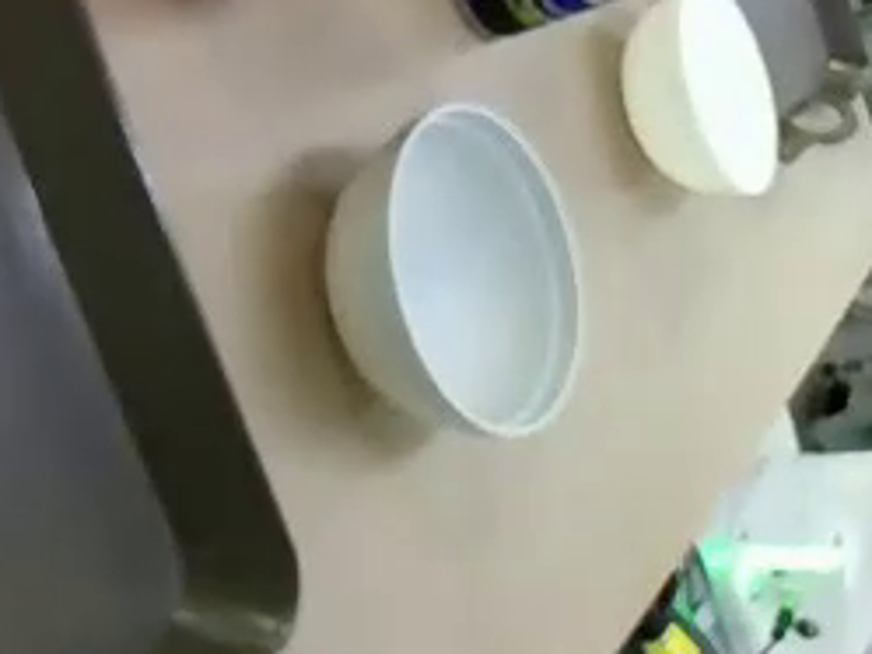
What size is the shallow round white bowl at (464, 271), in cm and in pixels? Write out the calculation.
True size: about 11.1 cm
Edges: (451, 103), (451, 428)
Size in pixels = 428 - 103 = 325 px
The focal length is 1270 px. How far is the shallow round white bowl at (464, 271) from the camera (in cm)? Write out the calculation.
Distance = focal length * true size / size in pixels = 1270 * 11.1 / 325 = 43.4 cm
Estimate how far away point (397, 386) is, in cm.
39.6
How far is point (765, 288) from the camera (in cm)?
75.2
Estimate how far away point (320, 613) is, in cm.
38.8
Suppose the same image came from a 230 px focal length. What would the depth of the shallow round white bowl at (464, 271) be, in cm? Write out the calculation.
Distance = focal length * true size / size in pixels = 230 * 11.1 / 325 = 7.9 cm
